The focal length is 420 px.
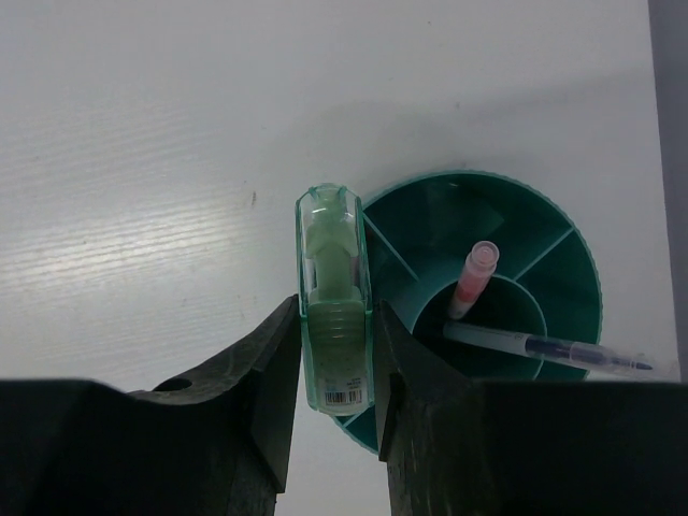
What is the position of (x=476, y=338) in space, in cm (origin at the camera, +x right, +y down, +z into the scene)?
(5.8, 3.9, 19.9)

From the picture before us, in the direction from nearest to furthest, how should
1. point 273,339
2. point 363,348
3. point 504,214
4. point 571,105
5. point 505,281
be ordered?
point 273,339 → point 363,348 → point 505,281 → point 504,214 → point 571,105

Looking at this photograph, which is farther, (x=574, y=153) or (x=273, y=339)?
(x=574, y=153)

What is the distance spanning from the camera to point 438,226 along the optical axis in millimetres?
279

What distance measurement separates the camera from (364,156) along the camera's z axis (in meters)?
0.277

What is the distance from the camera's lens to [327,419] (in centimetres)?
29.8

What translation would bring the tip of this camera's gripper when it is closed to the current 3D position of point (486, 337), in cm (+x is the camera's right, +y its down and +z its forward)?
(6.7, 1.9, 4.5)

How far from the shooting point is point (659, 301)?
0.318 m

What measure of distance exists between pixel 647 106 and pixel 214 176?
0.994 ft

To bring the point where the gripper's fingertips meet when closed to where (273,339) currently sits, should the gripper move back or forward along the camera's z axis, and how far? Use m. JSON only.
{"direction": "back", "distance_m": 0.046}

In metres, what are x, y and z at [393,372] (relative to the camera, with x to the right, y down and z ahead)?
(0.008, 0.023, 0.084)

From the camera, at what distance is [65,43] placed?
0.813ft

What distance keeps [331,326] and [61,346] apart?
0.226m

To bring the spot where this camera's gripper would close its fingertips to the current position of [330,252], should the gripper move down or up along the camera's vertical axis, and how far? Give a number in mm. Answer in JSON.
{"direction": "up", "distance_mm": 20}

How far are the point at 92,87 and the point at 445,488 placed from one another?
11.68 inches

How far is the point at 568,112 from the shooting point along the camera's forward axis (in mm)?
289

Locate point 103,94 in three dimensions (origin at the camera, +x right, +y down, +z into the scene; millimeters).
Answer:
(-152, -98, 254)

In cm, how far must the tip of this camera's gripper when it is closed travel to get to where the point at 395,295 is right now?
5.7

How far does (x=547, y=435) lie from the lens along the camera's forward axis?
31 mm

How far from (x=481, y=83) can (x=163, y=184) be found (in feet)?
0.710

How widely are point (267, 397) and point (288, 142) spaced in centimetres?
21.3

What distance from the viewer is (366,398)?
0.151 metres

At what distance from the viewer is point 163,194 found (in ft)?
0.872

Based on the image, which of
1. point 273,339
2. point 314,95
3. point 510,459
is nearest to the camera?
point 510,459

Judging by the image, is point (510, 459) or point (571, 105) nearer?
point (510, 459)

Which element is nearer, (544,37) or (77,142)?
(77,142)

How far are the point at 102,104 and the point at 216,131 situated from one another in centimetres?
6.9
